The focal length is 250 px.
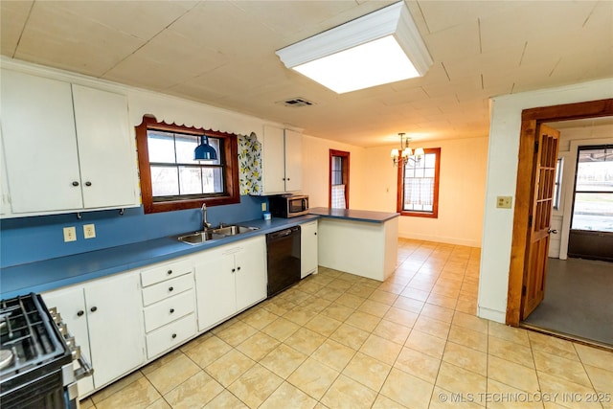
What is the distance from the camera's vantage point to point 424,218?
580cm

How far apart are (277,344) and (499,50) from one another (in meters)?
2.73

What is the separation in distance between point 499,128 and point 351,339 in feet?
8.11

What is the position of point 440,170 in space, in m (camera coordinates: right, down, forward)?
(2.90, -0.73, 5.53)

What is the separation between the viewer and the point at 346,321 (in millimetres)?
2635

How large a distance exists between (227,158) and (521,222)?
3.26 meters

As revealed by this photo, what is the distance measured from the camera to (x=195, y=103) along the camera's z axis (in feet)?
8.52

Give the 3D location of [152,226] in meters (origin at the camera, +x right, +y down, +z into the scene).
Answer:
(-1.52, 0.22, 2.51)

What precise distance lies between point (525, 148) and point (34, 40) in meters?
3.67

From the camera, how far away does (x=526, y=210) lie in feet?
7.89

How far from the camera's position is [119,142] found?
2.05 meters

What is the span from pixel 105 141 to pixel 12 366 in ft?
5.30

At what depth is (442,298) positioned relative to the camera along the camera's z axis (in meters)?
3.10

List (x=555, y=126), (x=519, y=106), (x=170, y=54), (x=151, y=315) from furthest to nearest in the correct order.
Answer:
(x=555, y=126) → (x=519, y=106) → (x=151, y=315) → (x=170, y=54)

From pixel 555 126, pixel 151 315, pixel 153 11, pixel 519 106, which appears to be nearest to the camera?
pixel 153 11

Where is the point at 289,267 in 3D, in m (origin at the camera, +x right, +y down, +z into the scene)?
(-0.22, 0.82, 3.31)

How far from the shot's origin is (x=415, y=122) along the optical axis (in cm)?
351

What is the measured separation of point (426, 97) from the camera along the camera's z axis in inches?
96.0

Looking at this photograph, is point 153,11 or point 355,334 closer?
point 153,11

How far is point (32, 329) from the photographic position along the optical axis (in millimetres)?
1091

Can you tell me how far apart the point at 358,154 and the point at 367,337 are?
4677mm

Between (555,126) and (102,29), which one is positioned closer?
(102,29)

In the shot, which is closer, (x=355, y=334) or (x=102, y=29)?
(x=102, y=29)
